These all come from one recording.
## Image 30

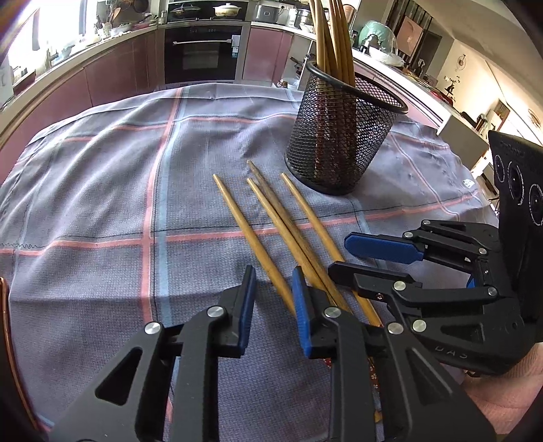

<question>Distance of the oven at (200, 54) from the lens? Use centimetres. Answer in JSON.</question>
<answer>{"answer_cm": 148.2}</answer>
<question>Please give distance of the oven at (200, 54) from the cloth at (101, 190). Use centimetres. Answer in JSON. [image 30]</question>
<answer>{"answer_cm": 216.4}</answer>
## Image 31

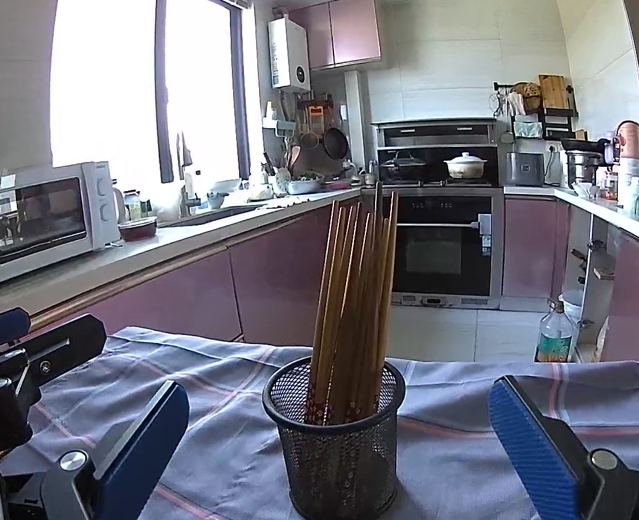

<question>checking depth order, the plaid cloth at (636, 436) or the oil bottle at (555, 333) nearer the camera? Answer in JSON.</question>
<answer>{"answer": "plaid cloth"}</answer>
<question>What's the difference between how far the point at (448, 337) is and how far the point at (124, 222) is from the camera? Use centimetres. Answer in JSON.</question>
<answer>{"answer_cm": 82.3}</answer>
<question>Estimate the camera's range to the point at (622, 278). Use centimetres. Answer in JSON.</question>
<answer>{"answer_cm": 88.6}</answer>
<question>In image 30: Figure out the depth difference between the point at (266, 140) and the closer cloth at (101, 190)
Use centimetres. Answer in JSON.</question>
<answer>{"answer_cm": 7.4}</answer>
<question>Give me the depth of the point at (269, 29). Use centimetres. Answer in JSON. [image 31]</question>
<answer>{"answer_cm": 224.7}</answer>
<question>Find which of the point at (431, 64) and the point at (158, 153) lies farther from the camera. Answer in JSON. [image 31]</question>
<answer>{"answer": "point at (431, 64)"}</answer>
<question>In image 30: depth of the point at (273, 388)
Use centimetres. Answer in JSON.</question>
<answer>{"answer_cm": 9.0}</answer>
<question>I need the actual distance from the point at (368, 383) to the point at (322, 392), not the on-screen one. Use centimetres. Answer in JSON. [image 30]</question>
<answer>{"answer_cm": 7.5}</answer>
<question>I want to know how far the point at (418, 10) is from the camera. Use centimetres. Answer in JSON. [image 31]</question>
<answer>{"answer_cm": 234.6}</answer>
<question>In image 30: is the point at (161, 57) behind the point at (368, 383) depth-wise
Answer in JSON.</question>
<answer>{"answer": true}</answer>
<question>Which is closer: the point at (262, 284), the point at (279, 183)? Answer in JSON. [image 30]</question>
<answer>{"answer": "point at (262, 284)"}</answer>
